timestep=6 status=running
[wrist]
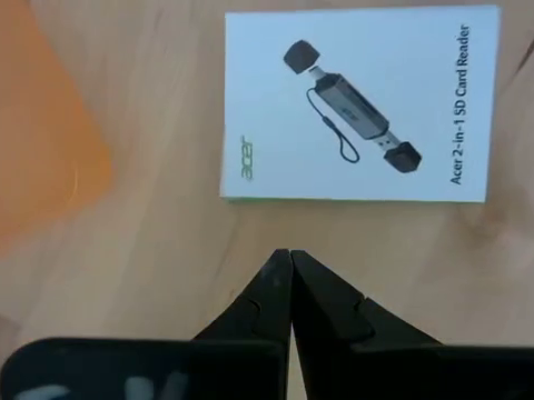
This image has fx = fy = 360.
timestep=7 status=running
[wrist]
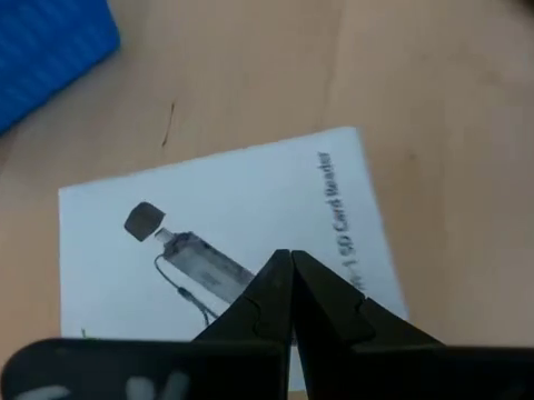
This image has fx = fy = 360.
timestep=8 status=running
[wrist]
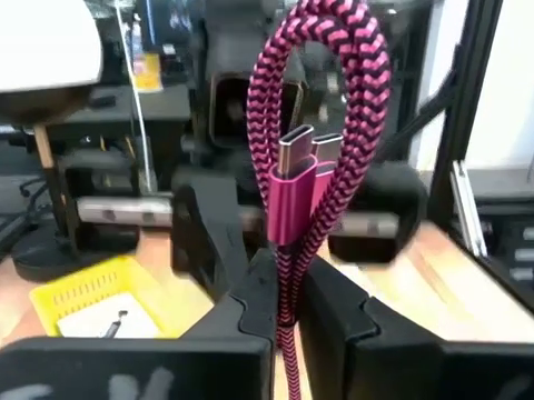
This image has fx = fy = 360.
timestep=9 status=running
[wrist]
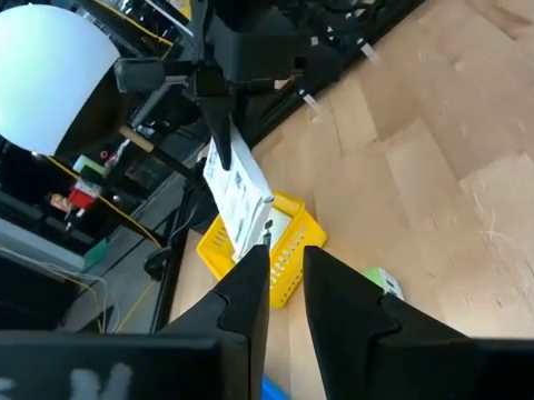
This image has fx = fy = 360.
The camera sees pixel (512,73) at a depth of 31.8 cm.
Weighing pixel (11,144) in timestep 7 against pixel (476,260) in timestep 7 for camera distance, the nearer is pixel (476,260) in timestep 7.
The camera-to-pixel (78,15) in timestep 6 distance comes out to 17.5 cm.
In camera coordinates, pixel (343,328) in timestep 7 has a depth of 6.2 cm.
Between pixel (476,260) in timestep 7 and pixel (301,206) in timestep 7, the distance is 6.4 cm.
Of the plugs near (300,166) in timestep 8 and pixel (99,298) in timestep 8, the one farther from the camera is pixel (99,298) in timestep 8.
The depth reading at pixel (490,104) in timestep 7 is 14.7 cm.
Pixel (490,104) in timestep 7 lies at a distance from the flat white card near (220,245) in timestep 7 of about 12.0 cm.
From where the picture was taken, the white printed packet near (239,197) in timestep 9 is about 31.0 cm away.
